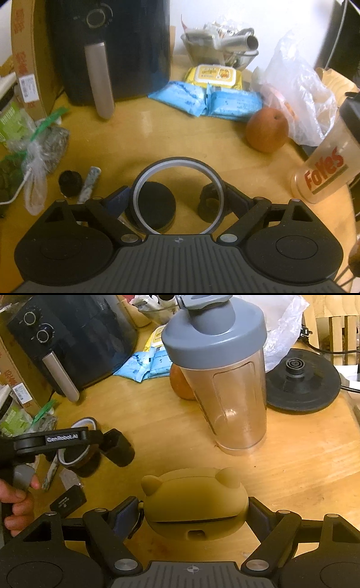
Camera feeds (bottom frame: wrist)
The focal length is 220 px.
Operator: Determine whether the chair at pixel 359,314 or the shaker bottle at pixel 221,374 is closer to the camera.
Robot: It's the shaker bottle.
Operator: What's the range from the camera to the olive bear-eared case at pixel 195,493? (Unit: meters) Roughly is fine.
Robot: Roughly 0.11m from the viewpoint.
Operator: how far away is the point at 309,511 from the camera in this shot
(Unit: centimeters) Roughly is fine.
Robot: Roughly 21cm from the viewpoint.
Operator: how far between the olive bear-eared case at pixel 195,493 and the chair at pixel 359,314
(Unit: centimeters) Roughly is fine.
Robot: They're about 54cm apart.
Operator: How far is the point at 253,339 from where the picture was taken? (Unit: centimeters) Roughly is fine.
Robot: Somewhere near 15cm.
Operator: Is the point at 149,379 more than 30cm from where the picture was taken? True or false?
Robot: True
